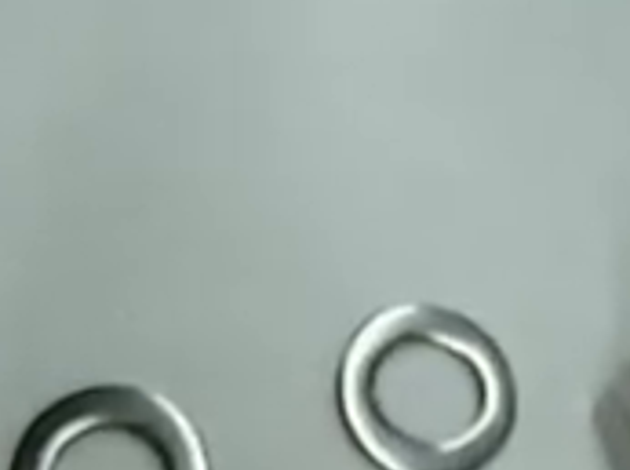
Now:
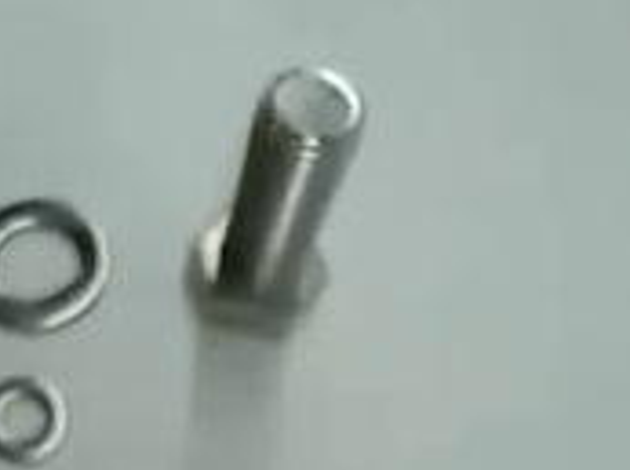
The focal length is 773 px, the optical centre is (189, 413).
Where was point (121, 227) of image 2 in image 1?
[509, 348]
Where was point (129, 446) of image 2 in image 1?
out of view
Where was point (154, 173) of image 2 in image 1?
[536, 279]
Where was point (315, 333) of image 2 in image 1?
out of view
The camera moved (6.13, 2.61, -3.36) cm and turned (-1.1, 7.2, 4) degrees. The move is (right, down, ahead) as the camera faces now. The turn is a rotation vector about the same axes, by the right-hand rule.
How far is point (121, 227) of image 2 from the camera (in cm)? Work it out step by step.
In image 1: (509, 348)
Lens distortion: too large to triangulate
Depth ≈ 18.6 cm
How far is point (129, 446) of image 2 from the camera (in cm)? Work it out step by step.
In image 1: out of view, so can't triangulate
Depth ≈ 16.9 cm
